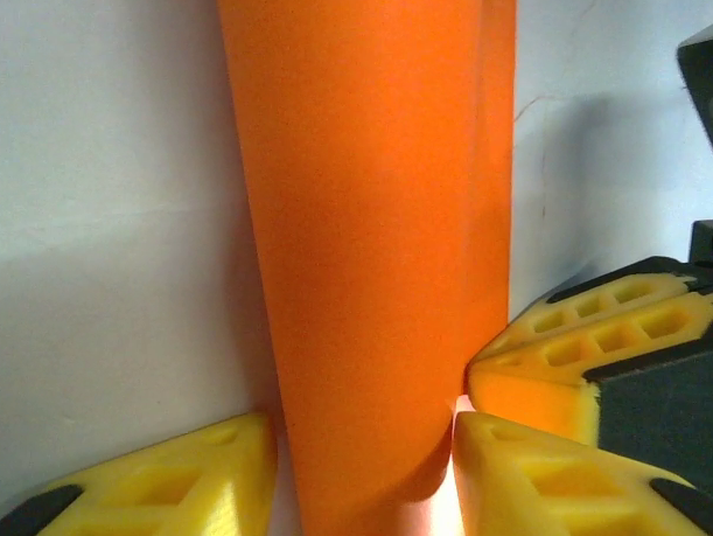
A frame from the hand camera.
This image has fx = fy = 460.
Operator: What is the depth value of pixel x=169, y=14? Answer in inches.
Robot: 2.6
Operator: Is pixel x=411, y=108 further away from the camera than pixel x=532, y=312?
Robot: No
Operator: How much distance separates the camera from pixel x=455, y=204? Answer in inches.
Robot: 3.0
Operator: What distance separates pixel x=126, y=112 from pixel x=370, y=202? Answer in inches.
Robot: 1.5
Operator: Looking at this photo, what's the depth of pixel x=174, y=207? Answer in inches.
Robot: 2.9
